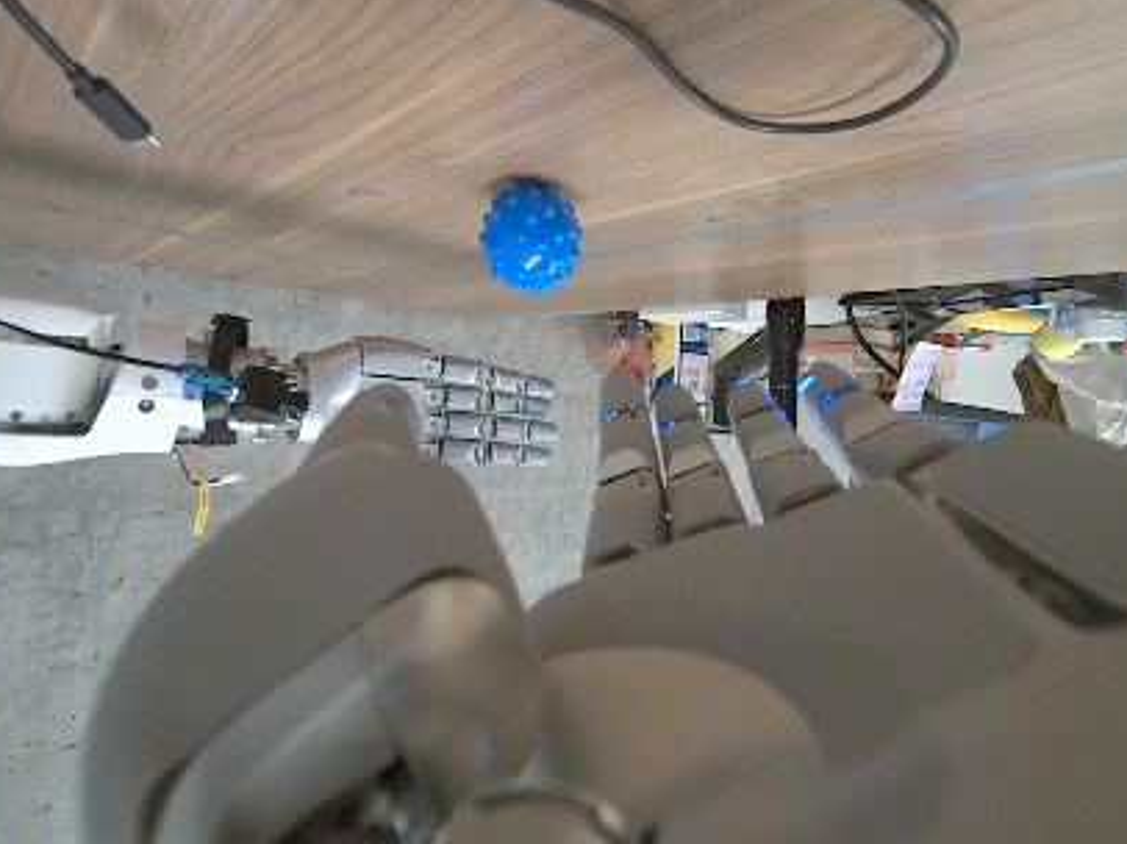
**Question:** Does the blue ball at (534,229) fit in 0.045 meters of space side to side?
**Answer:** no

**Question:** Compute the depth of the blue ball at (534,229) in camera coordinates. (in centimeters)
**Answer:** Looks like 35.0 centimeters.

